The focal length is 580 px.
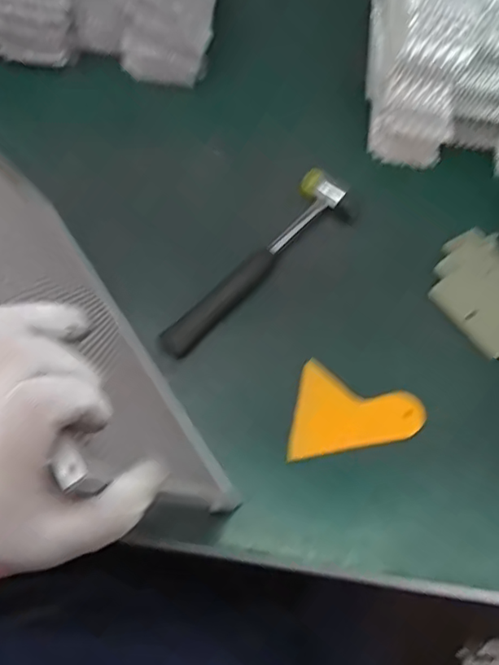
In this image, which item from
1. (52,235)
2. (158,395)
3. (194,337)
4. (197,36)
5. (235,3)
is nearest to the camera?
(158,395)

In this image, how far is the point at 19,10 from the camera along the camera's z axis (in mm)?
606

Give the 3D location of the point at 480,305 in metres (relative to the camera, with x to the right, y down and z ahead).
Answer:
(0.205, -0.023, 0.503)

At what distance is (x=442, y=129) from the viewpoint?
57.7cm

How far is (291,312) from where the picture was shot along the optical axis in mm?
568

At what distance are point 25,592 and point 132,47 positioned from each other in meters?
0.54

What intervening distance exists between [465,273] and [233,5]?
62.7 centimetres

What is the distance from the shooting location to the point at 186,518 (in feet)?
1.41

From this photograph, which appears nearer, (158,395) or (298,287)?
(158,395)

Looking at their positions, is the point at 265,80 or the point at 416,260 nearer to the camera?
the point at 416,260

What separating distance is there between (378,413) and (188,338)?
6.68 inches

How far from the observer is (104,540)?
25.8 cm

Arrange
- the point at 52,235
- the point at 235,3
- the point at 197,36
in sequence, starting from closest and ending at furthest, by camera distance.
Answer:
the point at 52,235
the point at 197,36
the point at 235,3

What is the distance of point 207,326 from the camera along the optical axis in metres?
0.50

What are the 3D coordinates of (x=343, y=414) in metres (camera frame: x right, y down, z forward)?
(0.076, 0.067, 0.459)

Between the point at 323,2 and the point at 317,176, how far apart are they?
543mm

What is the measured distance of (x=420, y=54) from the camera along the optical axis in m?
0.53

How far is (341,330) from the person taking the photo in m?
0.58

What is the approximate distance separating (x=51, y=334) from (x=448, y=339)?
1.366ft

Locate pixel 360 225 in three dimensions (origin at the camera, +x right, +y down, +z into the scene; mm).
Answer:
(109, -104, 572)

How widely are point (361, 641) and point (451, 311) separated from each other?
321 millimetres

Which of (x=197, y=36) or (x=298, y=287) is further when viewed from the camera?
(x=197, y=36)

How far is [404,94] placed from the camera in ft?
1.83
